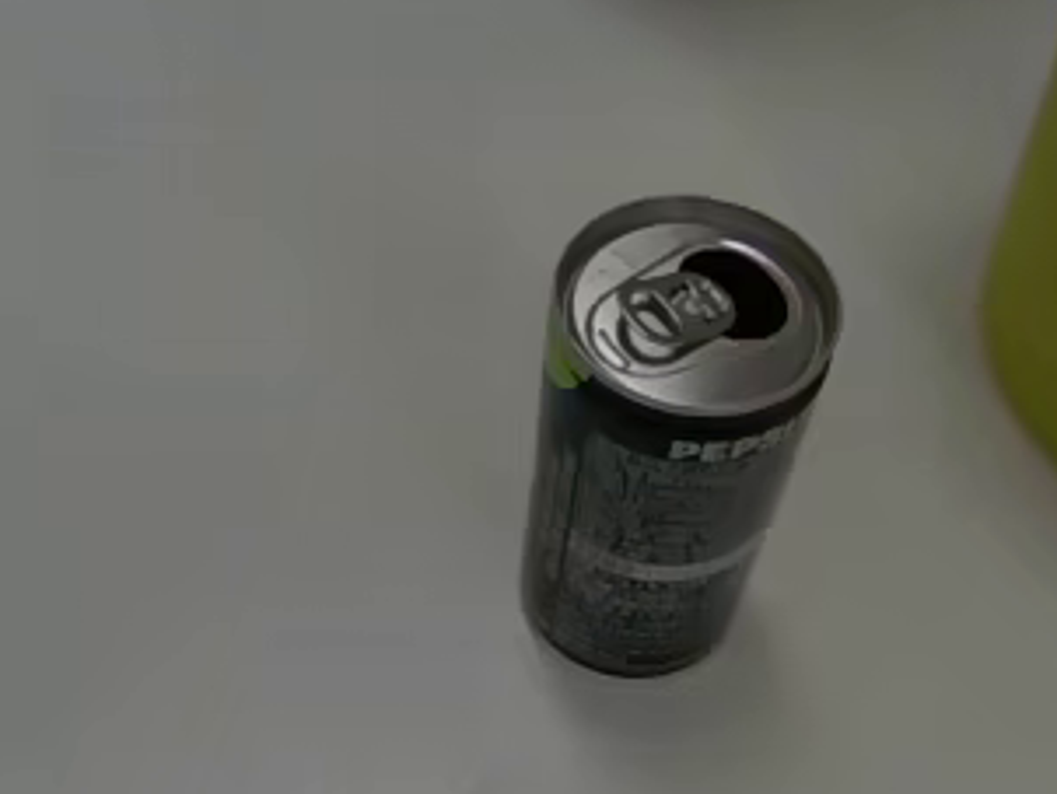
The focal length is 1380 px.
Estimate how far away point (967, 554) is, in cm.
33.9
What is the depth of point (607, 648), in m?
0.31
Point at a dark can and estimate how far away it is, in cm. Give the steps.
Location: (684, 376)
Endpoints: (545, 397), (784, 477)
Span in the image = sqrt((784 - 545)^2 + (477 - 397)^2) = 252 px
Real span ≈ 4.7 cm
Distance = focal length * real span / span in the image = 1380 * 4.7 / 252 = 25.7 cm
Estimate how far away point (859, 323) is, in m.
0.38
